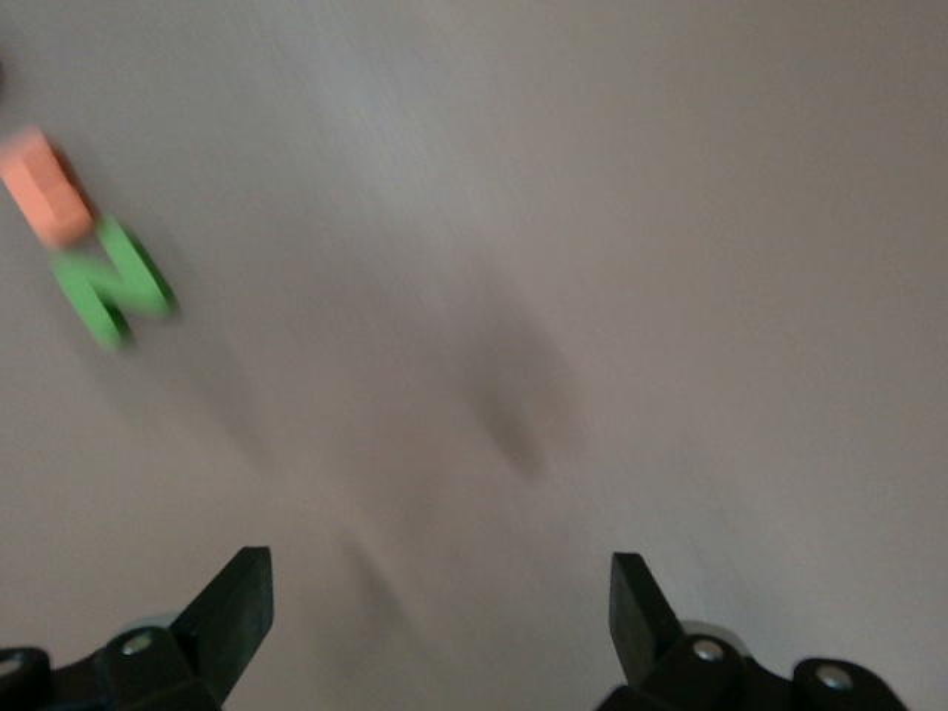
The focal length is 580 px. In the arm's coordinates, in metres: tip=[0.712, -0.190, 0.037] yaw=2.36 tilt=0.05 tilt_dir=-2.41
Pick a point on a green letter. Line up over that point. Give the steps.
Green letter: at (99, 289)
Where the gripper would land: (450, 529)
Error right in the image ≈ -0.120 m
Error up in the image ≈ 0.088 m
Image right, in the arm's axes = (cos(yaw), sin(yaw)) = (cos(2.36), sin(2.36)) = (-0.710, 0.704)
Image up, in the arm's axes = (-sin(yaw), cos(yaw)) = (-0.704, -0.710)
Move = error right × image right + error up × image up = -0.120 × (-0.710, 0.704) + 0.088 × (-0.704, -0.710) = (0.023, -0.147) m
Goal = tip + move = (0.712, -0.190) + (0.023, -0.147) = (0.735, -0.337) m
Distance to move = √(0.023² + (-0.147)²) = 0.149 m
Already lined up (within 0.02 m)? 0.149 ≥ 0.02, so no
